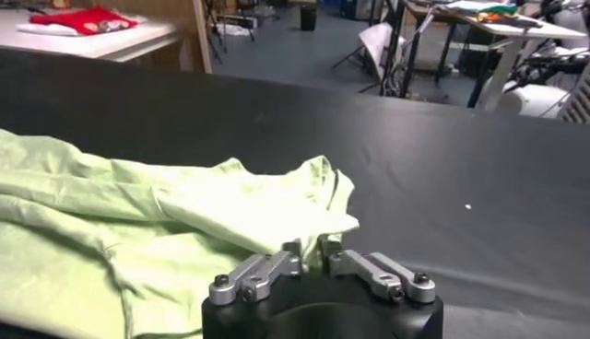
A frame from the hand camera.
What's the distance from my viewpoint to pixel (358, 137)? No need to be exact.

About 464 mm.

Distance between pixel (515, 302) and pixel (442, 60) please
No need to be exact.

About 3385 mm.

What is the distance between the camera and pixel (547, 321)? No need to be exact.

About 241 mm.

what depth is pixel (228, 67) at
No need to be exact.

About 3274 mm.

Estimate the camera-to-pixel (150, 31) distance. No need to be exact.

About 1015 mm.

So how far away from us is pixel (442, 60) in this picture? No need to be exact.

About 3097 mm.

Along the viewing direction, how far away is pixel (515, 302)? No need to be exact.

About 252 mm.

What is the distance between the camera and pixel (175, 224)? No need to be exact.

About 281 mm.

